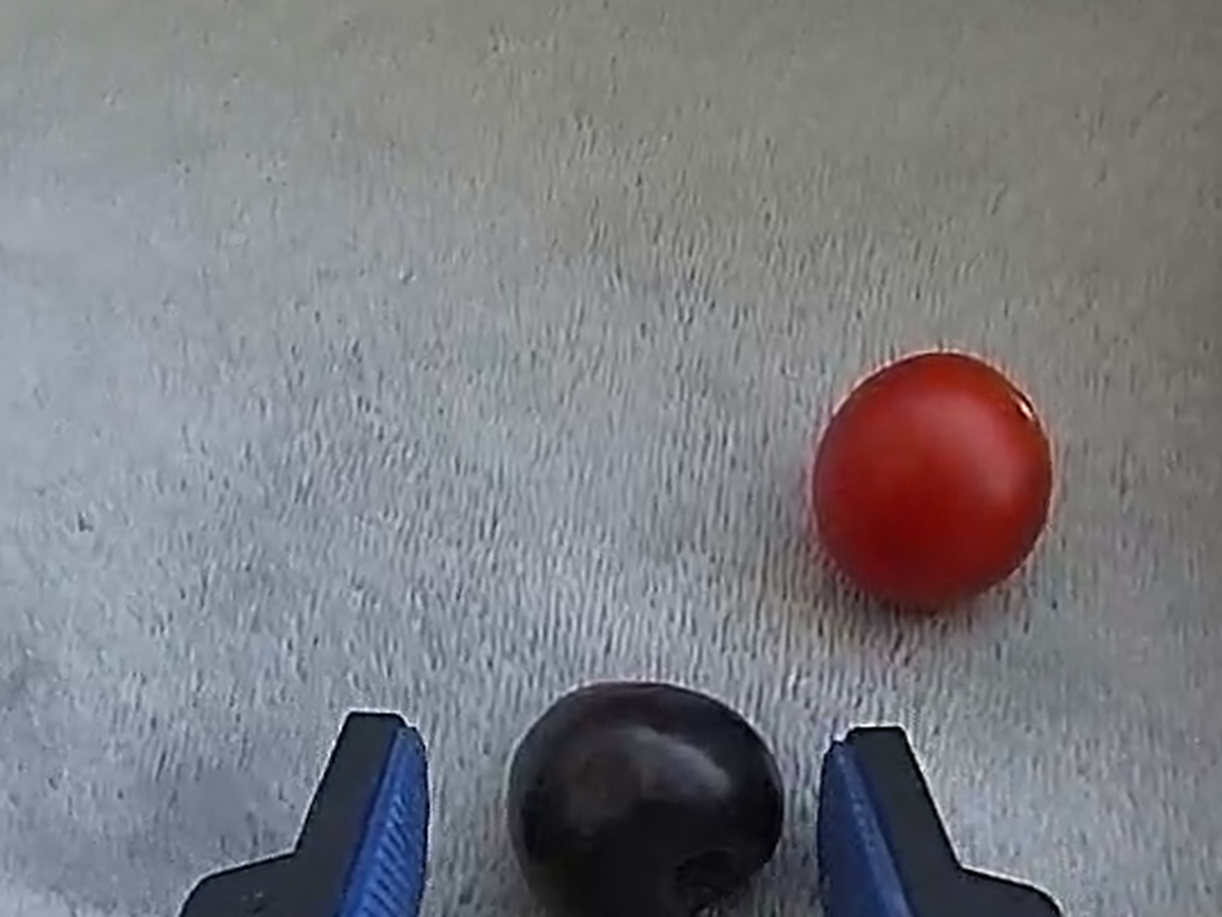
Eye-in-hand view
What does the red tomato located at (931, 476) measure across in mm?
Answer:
25
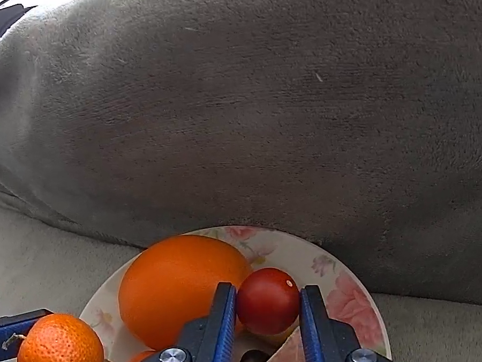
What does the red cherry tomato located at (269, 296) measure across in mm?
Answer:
25
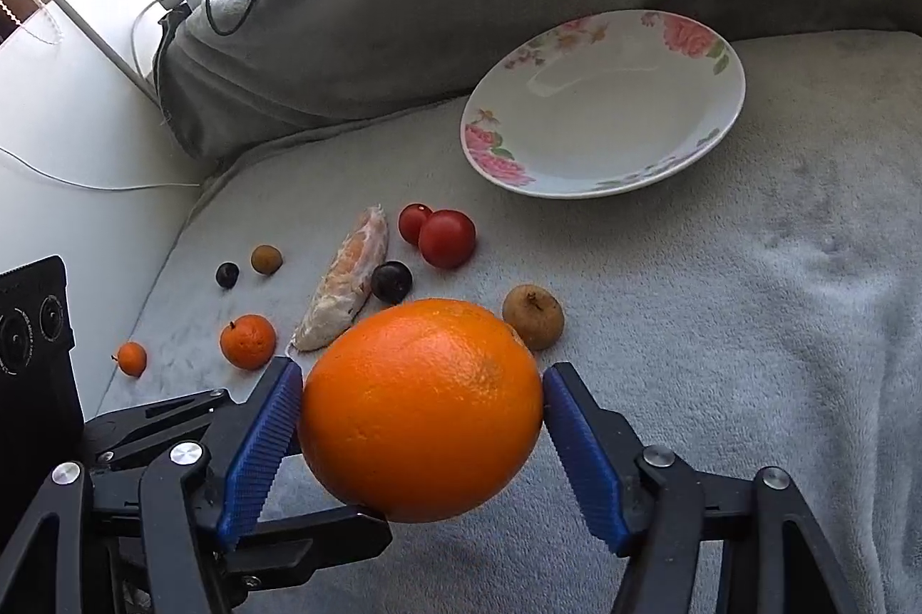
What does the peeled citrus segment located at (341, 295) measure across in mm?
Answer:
30
